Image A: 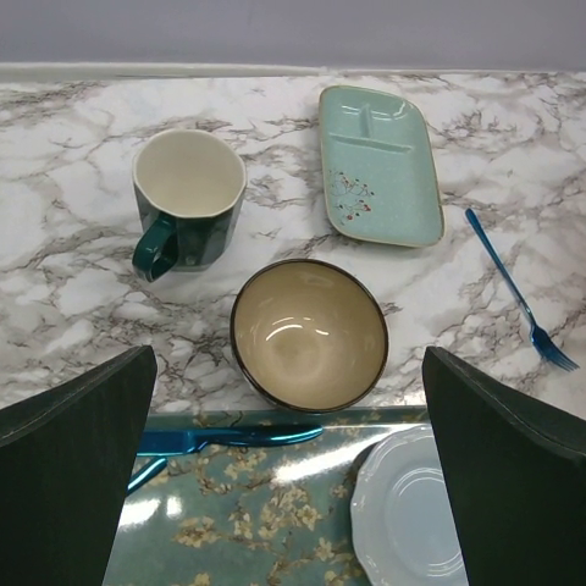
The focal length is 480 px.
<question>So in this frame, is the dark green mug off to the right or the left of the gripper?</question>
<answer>left</answer>
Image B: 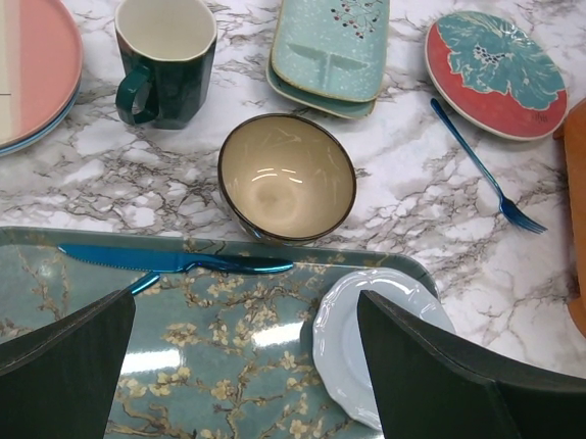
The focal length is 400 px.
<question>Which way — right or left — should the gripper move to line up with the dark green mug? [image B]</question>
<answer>left</answer>
